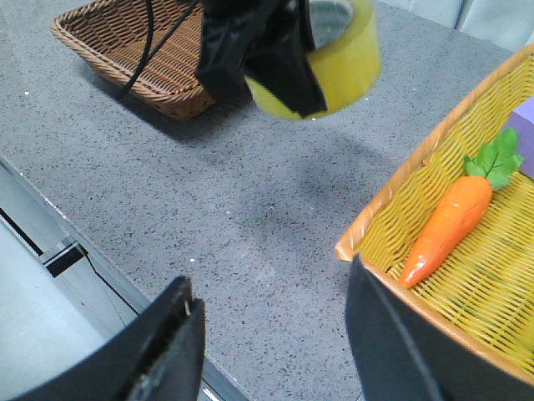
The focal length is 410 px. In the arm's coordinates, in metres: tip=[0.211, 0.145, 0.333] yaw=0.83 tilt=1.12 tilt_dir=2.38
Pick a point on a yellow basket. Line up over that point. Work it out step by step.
Yellow basket: pixel (477, 298)
Going straight down, the gripper lands: below the image
Offset right in the image ~ 0.181 m
Offset up in the image ~ 0.119 m
Image right, in the arm's axes = (cos(yaw), sin(yaw)) = (cos(0.83), sin(0.83)) = (0.675, 0.738)
Image up, in the arm's axes = (-sin(yaw), cos(yaw)) = (-0.738, 0.675)
Move = offset right * image right + offset up * image up = 0.181 * (0.675, 0.738) + 0.119 * (-0.738, 0.675) = (0.034, 0.214) m
Target = tip + move = (0.211, 0.145) + (0.034, 0.214) = (0.245, 0.359) m
Distance to move = sqrt(0.034**2 + 0.214**2) = 0.217 m
Lined up to begin with (within 0.02 m)? 0.217 >= 0.02, so no
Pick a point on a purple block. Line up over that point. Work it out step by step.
Purple block: pixel (521, 117)
Going straight down, the gripper lands: below the image
Offset right in the image ~ 0.255 m
Offset up in the image ~ 0.279 m
Image right, in the arm's axes = (cos(yaw), sin(yaw)) = (cos(0.83), sin(0.83)) = (0.675, 0.738)
Image up, in the arm's axes = (-sin(yaw), cos(yaw)) = (-0.738, 0.675)
Move = offset right * image right + offset up * image up = 0.255 * (0.675, 0.738) + 0.279 * (-0.738, 0.675) = (-0.034, 0.377) m
Target = tip + move = (0.211, 0.145) + (-0.034, 0.377) = (0.177, 0.522) m
Distance to move = sqrt((-0.034)**2 + 0.377**2) = 0.379 m
Lined up to begin with (within 0.02 m)? 0.379 >= 0.02, so no
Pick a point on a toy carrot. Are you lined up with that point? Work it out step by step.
Toy carrot: pixel (464, 204)
Going straight down, the gripper lands: below the image
Offset right in the image ~ 0.181 m
Offset up in the image ~ 0.192 m
Image right, in the arm's axes = (cos(yaw), sin(yaw)) = (cos(0.83), sin(0.83)) = (0.675, 0.738)
Image up, in the arm's axes = (-sin(yaw), cos(yaw)) = (-0.738, 0.675)
Move = offset right * image right + offset up * image up = 0.181 * (0.675, 0.738) + 0.192 * (-0.738, 0.675) = (-0.020, 0.263) m
Target = tip + move = (0.211, 0.145) + (-0.020, 0.263) = (0.191, 0.408) m
Distance to move = sqrt((-0.020)**2 + 0.263**2) = 0.264 m
Lined up (within 0.02 m)? 0.264 >= 0.02, so no
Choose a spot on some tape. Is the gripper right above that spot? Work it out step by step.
Tape: pixel (345, 66)
Going straight down, the gripper lands: below the image
Offset right in the image ~ 0.054 m
Offset up in the image ~ 0.201 m
Image right, in the arm's axes = (cos(yaw), sin(yaw)) = (cos(0.83), sin(0.83)) = (0.675, 0.738)
Image up, in the arm's axes = (-sin(yaw), cos(yaw)) = (-0.738, 0.675)
Move = offset right * image right + offset up * image up = 0.054 * (0.675, 0.738) + 0.201 * (-0.738, 0.675) = (-0.112, 0.176) m
Target = tip + move = (0.211, 0.145) + (-0.112, 0.176) = (0.099, 0.321) m
Distance to move = sqrt((-0.112)**2 + 0.176**2) = 0.209 m
Lined up (within 0.02 m)? 0.209 >= 0.02, so no
